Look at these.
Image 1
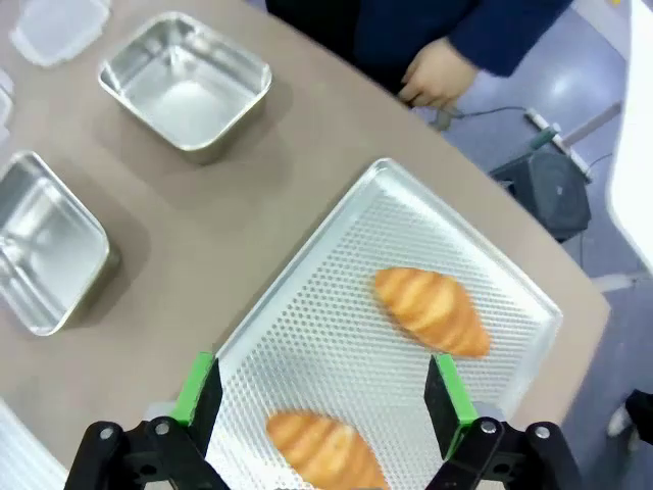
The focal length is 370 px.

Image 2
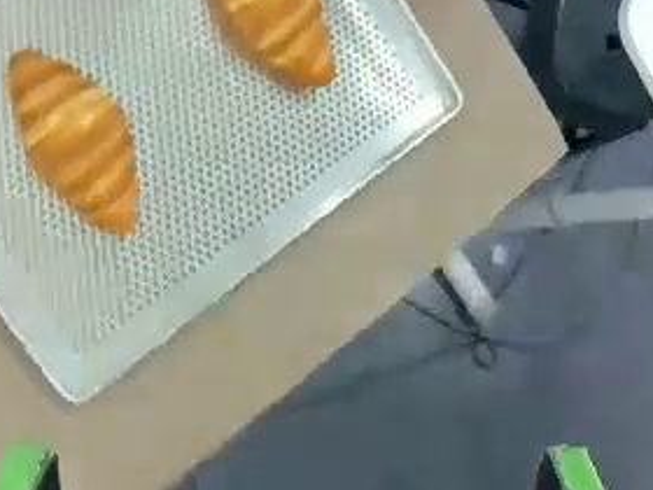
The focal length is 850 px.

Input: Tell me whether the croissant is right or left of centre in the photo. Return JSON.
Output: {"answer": "left"}
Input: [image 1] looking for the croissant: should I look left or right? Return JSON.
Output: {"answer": "right"}
